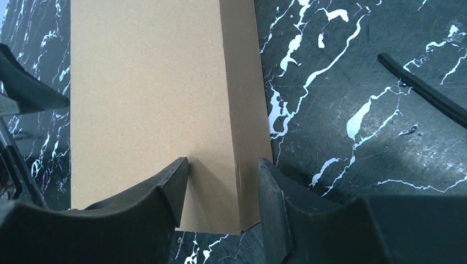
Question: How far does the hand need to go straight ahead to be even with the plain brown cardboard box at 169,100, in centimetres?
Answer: 4.0 cm

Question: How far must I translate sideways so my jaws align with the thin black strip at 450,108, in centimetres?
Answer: 12.9 cm right

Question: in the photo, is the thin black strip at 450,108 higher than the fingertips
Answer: yes

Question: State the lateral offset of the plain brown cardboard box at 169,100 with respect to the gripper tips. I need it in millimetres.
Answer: 36 mm left

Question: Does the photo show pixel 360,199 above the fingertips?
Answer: no

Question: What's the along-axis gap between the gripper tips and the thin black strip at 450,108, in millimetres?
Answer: 12 mm

